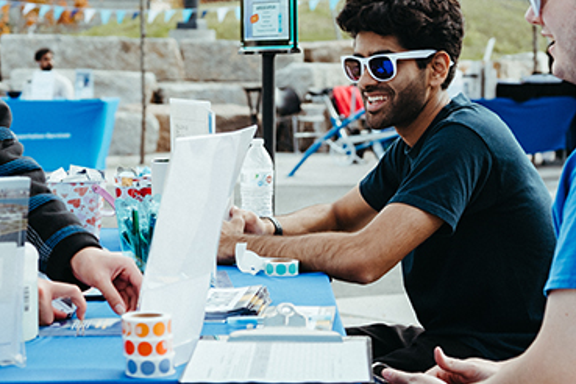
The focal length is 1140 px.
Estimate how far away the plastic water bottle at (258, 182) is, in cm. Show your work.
Edge pixels: (260, 138), (257, 216)
True size ≈ 23.0 cm
Size in the image = sqrt((260 - 257)^2 + (216 - 138)^2) = 78 px
Distance from the camera = focal length * true size / size in the image = 1140 * 23.0 / 78 = 336.2 cm
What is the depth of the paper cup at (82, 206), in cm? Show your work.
Edge pixels: (53, 183), (98, 235)
True size ≈ 18.7 cm
Size in the image = sqrt((98 - 53)^2 + (235 - 183)^2) = 69 px
Distance from the camera = focal length * true size / size in the image = 1140 * 18.7 / 69 = 309.0 cm
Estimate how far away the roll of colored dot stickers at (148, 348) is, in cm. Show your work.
Edge pixels: (147, 312), (147, 377)
True size ≈ 10.5 cm
Size in the image = 377 - 312 = 65 px
Distance from the camera = focal length * true size / size in the image = 1140 * 10.5 / 65 = 184.2 cm
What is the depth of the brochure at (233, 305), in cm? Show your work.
Edge pixels: (205, 304), (269, 300)
True size ≈ 13.8 cm
Size in the image = sqrt((269 - 205)^2 + (304 - 300)^2) = 64 px
Distance from the camera = focal length * true size / size in the image = 1140 * 13.8 / 64 = 245.8 cm
